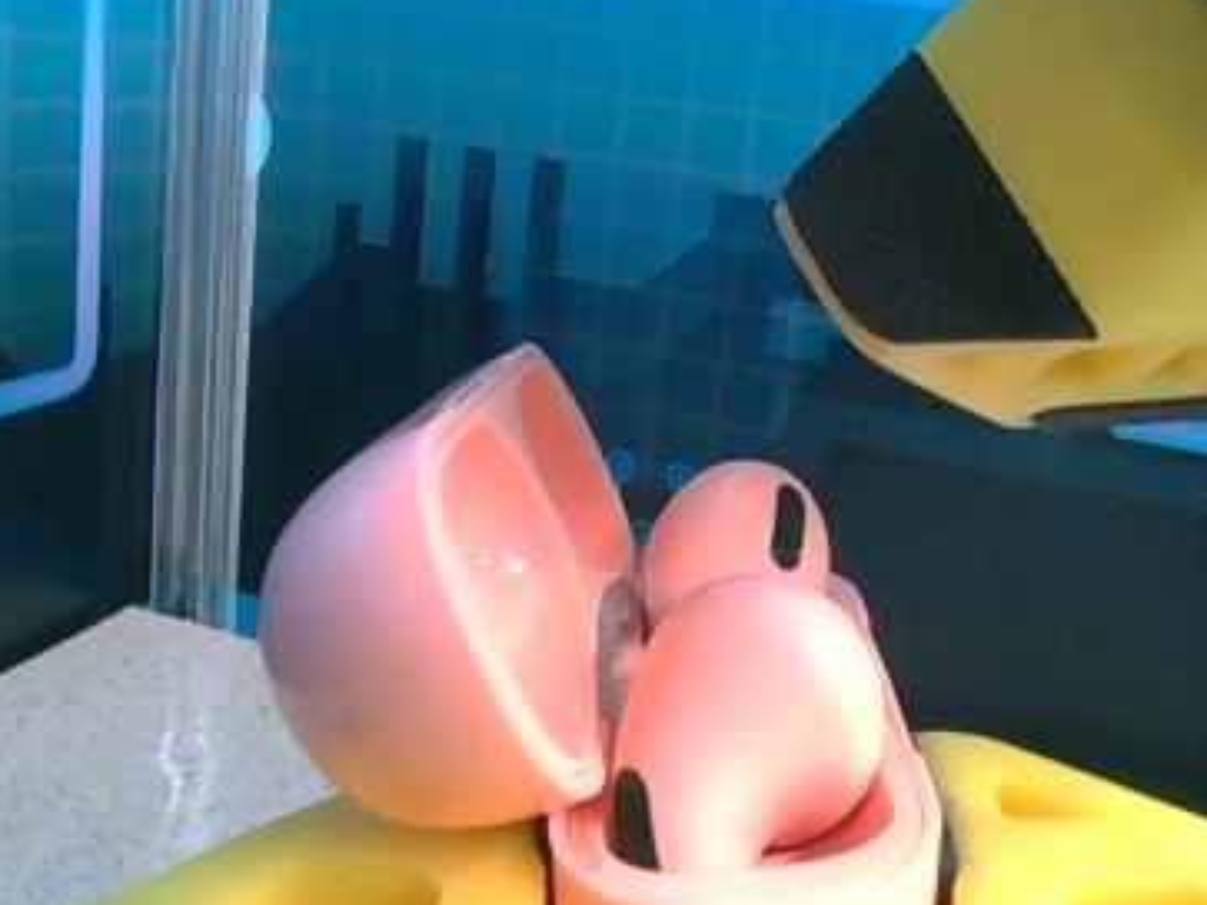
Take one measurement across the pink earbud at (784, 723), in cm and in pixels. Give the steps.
True span ≈ 1.4 cm
Endpoints: (620, 723), (882, 723)
Apparent span = 882 − 620 = 262 px
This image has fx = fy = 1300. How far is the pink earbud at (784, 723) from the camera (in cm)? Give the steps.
Distance = focal length × true span / apparent span = 1300 × 1.4 / 262 = 6.9 cm
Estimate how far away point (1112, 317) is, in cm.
10.8
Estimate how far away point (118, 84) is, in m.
0.714
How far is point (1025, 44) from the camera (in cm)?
11.7
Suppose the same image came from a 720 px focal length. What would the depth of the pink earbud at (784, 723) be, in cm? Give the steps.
Distance = focal length × true span / apparent span = 720 × 1.4 / 262 = 3.8 cm
